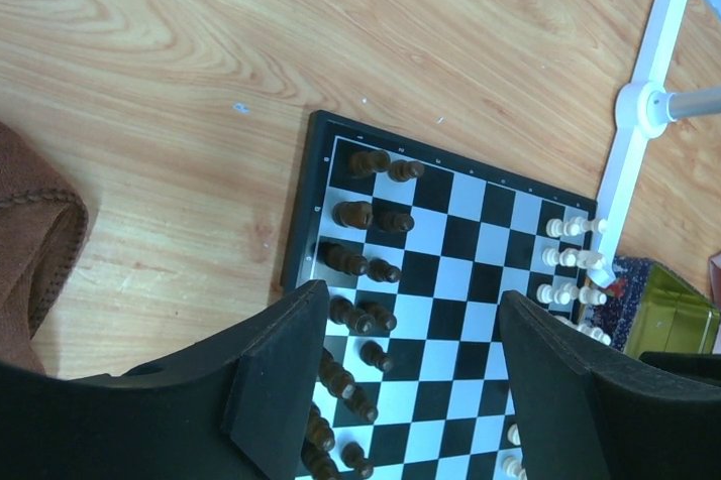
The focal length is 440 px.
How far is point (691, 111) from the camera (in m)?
0.40
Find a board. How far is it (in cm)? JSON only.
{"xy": [483, 210], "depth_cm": 34.3}
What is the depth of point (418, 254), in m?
0.32
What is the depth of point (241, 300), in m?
0.27
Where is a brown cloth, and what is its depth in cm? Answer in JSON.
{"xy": [33, 217], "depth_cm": 18.9}
